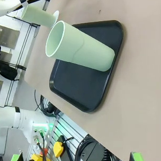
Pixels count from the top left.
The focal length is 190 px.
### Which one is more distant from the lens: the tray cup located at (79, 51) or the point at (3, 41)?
The point at (3, 41).

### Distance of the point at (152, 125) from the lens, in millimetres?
Approximately 343mm.

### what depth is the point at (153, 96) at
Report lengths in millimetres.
Approximately 360mm.

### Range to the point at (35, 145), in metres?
Approximately 0.943m.

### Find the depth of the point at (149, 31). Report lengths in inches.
Approximately 16.1in.

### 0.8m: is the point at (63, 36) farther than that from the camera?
No.

